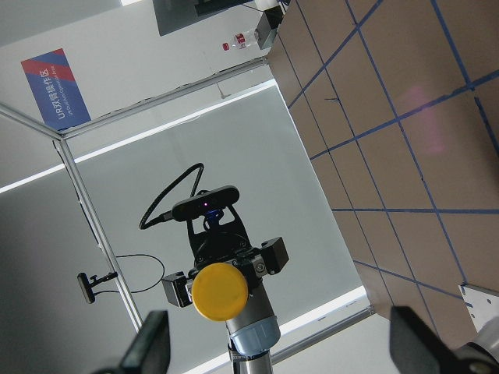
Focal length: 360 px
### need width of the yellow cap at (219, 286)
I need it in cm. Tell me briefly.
Something like 3.8 centimetres.

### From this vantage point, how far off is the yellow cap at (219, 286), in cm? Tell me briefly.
Roughly 24.8 centimetres from the viewpoint.

